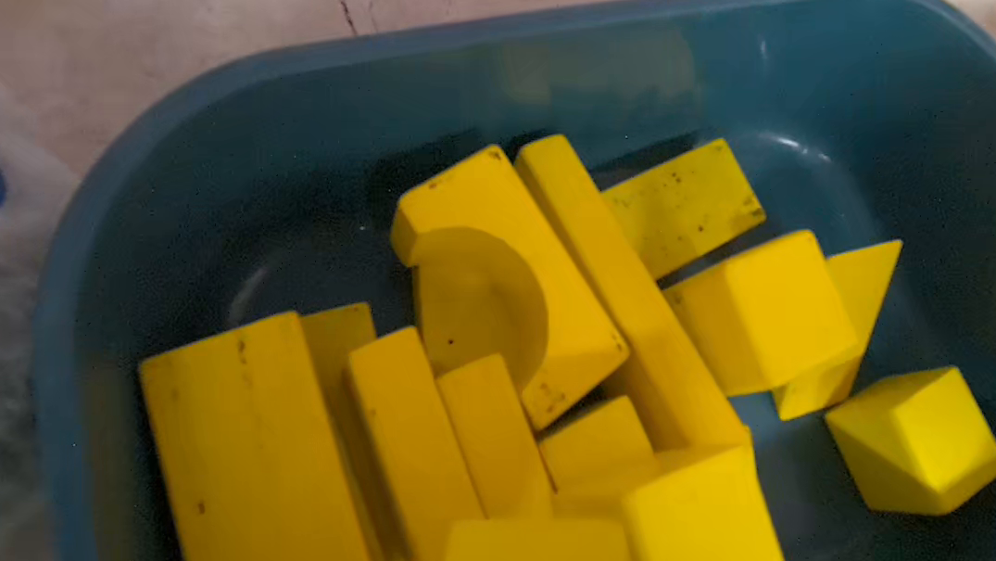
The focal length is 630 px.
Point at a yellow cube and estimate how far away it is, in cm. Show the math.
Position in the image: (762, 312)
Opposite edges: (697, 347), (835, 288)
Size in the image = √((835 - 697)² + (347 - 288)²) = 150 px
Actual size ≈ 3.5 cm
Depth = focal length × actual size / size in the image = 630 × 3.5 / 150 = 14.7 cm
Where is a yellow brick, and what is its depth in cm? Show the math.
Position in the image: (472, 223)
Opposite edges: (420, 185), (565, 409)
Size in the image = √((565 - 420)² + (409 - 185)²) = 267 px
Actual size ≈ 5.8 cm
Depth = focal length × actual size / size in the image = 630 × 5.8 / 267 = 13.7 cm
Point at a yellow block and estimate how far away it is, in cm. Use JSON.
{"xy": [911, 431], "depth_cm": 17.9}
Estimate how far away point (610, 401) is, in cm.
14.6
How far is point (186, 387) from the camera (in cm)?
11.8
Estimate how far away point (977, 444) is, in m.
0.185
